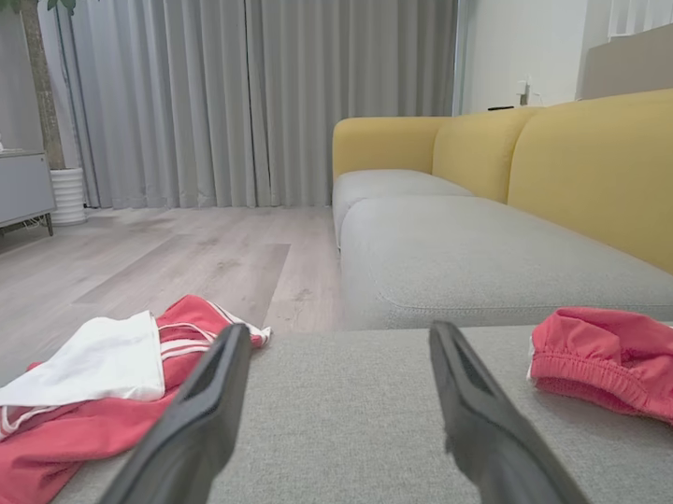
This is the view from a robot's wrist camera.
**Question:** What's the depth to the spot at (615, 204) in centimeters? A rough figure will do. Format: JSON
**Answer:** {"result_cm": 105}

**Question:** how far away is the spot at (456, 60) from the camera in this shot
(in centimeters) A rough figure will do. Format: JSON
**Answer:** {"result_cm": 353}

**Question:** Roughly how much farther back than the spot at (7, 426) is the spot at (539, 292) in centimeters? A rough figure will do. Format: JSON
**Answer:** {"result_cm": 42}

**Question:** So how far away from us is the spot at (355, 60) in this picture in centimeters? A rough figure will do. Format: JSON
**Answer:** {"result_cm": 357}

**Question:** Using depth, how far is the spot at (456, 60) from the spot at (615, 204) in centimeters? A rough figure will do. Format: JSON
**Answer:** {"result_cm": 282}

